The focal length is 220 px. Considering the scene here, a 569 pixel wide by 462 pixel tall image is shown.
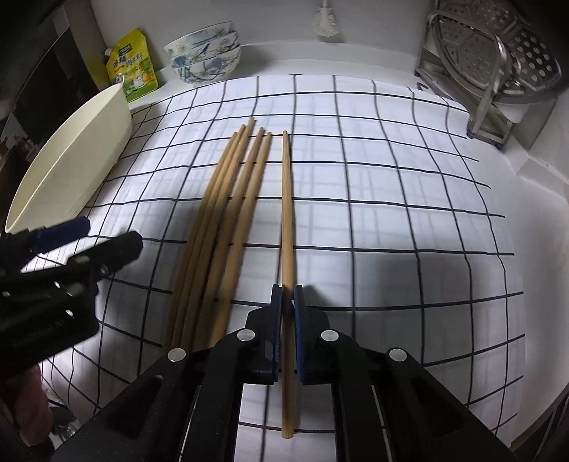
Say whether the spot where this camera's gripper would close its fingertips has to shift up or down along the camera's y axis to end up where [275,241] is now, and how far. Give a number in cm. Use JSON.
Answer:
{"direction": "up", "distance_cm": 3.7}

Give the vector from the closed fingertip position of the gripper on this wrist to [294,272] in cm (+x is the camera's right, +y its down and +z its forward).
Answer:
(0.4, -1.8, 0.6)

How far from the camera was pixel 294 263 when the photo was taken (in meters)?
0.14

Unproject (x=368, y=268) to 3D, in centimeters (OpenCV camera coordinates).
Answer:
(5.3, 1.6, 13.2)

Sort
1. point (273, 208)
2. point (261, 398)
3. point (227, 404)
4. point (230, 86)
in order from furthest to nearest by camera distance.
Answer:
point (230, 86) → point (273, 208) → point (261, 398) → point (227, 404)

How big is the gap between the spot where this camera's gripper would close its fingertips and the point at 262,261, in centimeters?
3.1

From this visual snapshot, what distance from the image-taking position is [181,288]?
133 millimetres

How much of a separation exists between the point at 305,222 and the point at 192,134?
17.2cm

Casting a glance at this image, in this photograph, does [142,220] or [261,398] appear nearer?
[261,398]

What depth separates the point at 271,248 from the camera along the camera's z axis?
14.3 cm

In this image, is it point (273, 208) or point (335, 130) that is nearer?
point (273, 208)

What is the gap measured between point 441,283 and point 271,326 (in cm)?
11.9

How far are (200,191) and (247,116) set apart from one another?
112 millimetres

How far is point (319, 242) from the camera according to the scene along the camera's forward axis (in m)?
0.14

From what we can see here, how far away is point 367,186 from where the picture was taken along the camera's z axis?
0.523 feet

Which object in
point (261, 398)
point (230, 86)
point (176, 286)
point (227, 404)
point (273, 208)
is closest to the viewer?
point (227, 404)

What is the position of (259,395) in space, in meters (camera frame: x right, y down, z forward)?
(-0.015, 0.089, 0.104)

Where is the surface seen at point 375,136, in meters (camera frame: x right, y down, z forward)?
(0.088, -0.104, 0.185)

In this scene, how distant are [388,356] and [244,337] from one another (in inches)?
2.07

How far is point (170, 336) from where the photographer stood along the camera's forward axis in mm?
120

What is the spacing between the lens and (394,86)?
7.29 inches

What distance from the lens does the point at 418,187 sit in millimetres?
155

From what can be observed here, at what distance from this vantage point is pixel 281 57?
0.30 metres

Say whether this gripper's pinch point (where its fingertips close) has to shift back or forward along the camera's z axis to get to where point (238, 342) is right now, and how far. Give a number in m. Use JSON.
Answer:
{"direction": "back", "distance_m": 0.057}

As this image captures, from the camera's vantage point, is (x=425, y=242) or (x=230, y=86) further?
(x=230, y=86)

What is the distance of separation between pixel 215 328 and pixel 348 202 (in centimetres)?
12.5

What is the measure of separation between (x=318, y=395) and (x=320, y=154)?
18.1 cm
